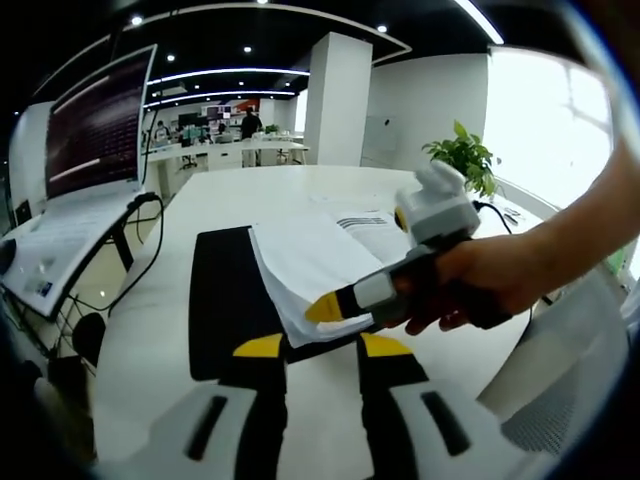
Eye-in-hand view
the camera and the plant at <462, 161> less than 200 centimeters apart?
Yes
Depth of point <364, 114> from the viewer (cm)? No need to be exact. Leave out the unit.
272
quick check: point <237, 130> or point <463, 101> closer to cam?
point <463, 101>
